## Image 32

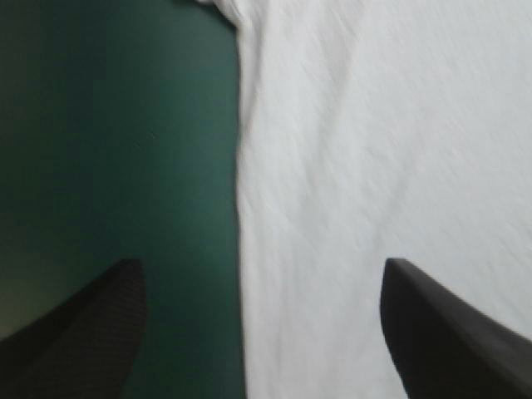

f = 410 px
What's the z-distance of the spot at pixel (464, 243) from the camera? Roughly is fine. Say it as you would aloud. thirty-one centimetres
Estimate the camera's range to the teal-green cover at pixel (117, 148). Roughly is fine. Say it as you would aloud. twenty-nine centimetres
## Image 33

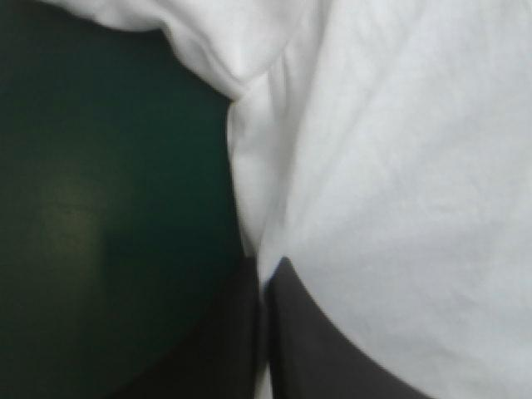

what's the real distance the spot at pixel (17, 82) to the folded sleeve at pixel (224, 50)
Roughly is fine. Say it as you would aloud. six centimetres
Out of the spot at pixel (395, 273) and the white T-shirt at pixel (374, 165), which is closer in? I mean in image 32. the spot at pixel (395, 273)
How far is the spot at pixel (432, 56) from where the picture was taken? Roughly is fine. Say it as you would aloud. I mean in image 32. thirty-four centimetres
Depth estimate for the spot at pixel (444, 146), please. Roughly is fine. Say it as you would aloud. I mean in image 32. thirty-three centimetres
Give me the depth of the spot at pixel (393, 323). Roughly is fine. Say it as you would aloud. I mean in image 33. thirteen centimetres
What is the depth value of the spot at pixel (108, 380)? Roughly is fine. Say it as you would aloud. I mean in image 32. ten centimetres
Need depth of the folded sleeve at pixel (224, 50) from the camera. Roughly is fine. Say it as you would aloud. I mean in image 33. twelve centimetres
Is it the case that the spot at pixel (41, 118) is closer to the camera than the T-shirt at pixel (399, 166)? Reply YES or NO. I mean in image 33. YES
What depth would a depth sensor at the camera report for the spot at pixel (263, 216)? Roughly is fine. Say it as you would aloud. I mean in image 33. twelve centimetres
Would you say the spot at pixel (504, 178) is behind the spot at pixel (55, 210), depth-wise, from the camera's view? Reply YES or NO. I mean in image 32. YES
